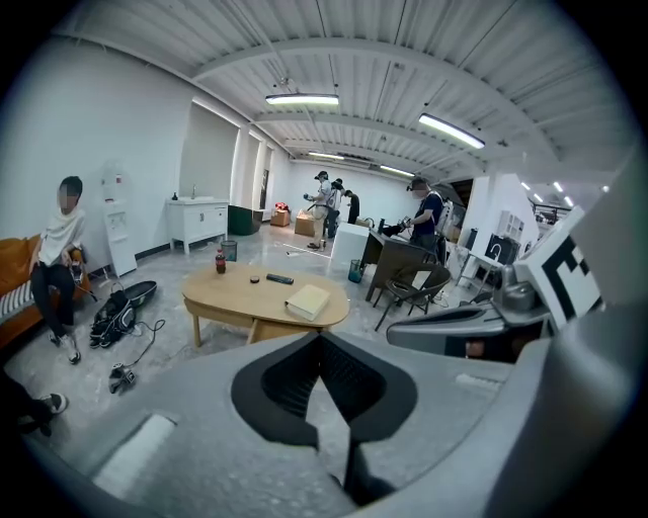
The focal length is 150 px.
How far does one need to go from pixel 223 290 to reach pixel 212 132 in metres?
3.364

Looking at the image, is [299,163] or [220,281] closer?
[220,281]

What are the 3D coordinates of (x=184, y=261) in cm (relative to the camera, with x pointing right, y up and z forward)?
(-187.3, -6.5, 172.4)

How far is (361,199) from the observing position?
5267mm

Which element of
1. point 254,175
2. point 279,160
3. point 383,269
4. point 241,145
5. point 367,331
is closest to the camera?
point 367,331

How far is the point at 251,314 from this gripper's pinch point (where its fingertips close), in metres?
0.662

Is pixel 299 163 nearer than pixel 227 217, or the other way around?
pixel 227 217

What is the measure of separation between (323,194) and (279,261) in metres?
1.619

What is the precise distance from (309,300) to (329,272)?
1.561 m

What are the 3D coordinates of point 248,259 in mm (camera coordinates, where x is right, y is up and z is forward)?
(-1075, -40, 2198)

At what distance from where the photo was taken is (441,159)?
2924 millimetres

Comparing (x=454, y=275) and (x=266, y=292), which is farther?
(x=454, y=275)

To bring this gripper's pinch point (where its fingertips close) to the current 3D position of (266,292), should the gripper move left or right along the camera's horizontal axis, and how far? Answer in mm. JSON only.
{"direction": "left", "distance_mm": 305}

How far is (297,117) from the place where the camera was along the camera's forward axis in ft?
8.703

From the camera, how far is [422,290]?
1.004 metres

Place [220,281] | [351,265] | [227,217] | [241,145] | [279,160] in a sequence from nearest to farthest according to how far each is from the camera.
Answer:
[220,281] → [351,265] → [227,217] → [241,145] → [279,160]

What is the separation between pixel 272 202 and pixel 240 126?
2724 mm

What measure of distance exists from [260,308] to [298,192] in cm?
555.2

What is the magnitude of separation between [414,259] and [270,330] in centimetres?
150.5

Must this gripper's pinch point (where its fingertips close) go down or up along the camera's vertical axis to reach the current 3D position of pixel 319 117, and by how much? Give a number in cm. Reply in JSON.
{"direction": "up", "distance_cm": 301.6}

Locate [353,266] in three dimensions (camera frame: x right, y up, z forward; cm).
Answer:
(48.3, -13.7, 212.6)

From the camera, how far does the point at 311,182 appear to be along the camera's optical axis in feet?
17.550

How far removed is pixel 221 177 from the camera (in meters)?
2.828

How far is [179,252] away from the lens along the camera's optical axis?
191.4 centimetres

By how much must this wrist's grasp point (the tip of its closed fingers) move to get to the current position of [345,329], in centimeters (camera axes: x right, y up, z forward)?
(22.0, -58.1, 114.2)

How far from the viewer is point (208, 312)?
26.24 inches

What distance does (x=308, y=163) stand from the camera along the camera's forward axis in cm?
511.7
